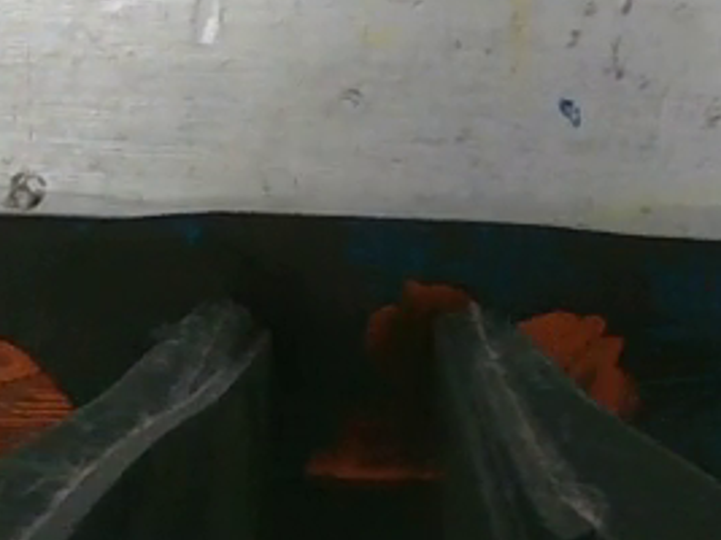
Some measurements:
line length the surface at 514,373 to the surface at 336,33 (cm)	5.6
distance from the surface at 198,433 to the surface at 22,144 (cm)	6.5
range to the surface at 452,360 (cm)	12.4
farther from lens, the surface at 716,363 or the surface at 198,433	surface at 716,363
